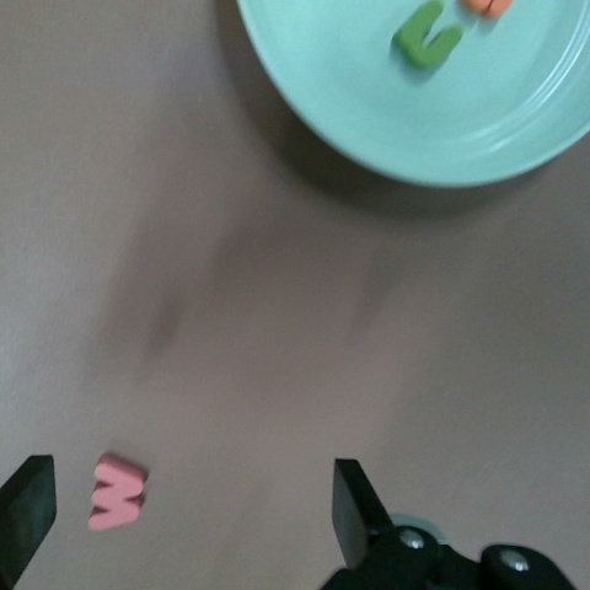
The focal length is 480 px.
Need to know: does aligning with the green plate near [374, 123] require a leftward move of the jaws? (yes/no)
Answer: no
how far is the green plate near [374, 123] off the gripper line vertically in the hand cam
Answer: 131 millimeters up
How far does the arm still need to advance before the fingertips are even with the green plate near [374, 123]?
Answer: about 65 millimeters
